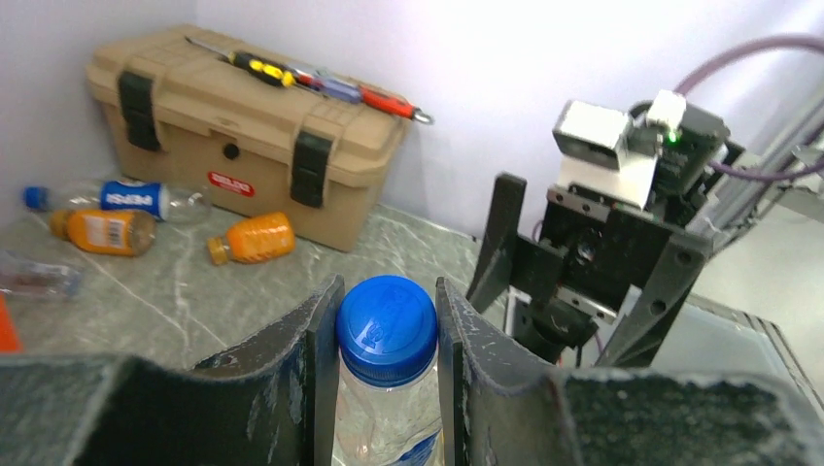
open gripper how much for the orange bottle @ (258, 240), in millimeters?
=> About 63 millimeters.
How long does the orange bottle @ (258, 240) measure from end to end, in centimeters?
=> Roughly 11.6 centimeters at its longest.
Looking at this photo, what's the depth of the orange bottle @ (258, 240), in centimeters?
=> Maybe 60.6 centimeters.
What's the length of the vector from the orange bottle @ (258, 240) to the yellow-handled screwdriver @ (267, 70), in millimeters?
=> Straight line: 244 millimeters.
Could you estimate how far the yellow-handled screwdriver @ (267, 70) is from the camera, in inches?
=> 23.5 inches or so.
